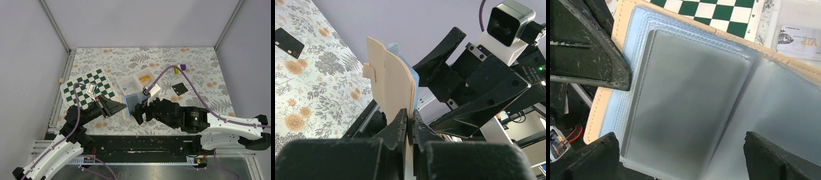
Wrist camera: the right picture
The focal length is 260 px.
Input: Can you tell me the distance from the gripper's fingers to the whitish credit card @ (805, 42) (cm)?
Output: Looks like 40.1 centimeters.
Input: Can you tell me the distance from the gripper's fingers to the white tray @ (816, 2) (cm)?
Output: Looks like 38.5 centimeters.
